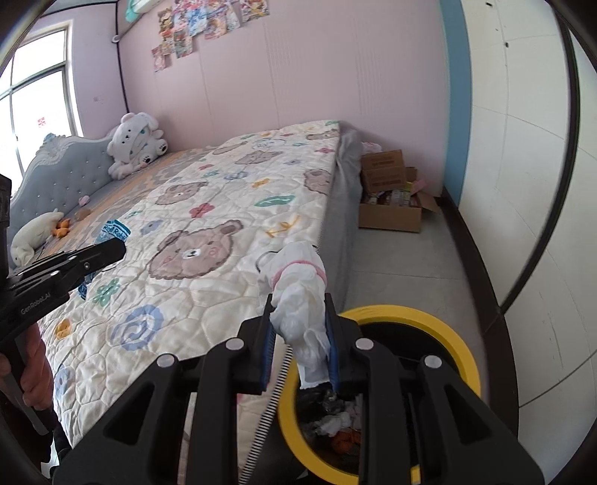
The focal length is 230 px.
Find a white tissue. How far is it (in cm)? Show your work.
Pixel: (293, 282)
Edge pixels: (270, 317), (324, 313)
Size in the image = √((324 - 270)² + (317 - 313)²) = 54 px
Physical size ≈ 2.4 cm
Depth = focal length × physical size / size in the image = 230 × 2.4 / 54 = 10.2 cm
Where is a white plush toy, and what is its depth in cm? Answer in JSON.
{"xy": [137, 142], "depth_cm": 162.4}
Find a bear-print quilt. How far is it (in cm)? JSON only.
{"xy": [181, 292], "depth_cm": 36.7}
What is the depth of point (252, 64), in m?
1.283
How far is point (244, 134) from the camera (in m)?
1.675
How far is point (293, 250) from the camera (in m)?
0.131
